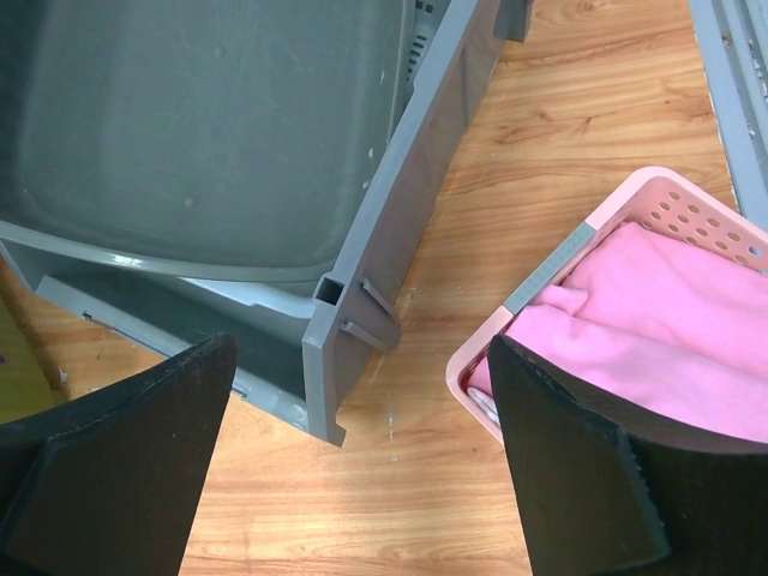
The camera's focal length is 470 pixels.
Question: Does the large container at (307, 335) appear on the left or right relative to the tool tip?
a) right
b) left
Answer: b)

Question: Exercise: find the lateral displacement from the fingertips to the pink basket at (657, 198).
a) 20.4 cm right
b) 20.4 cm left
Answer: a)

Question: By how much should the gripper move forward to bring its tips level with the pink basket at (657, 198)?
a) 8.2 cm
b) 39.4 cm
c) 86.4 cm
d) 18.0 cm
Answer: d)

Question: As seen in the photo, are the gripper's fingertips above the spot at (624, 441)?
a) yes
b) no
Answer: a)

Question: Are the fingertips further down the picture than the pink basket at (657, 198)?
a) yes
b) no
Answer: a)

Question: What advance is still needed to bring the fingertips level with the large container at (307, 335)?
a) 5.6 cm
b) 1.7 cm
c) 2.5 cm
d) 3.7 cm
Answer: a)

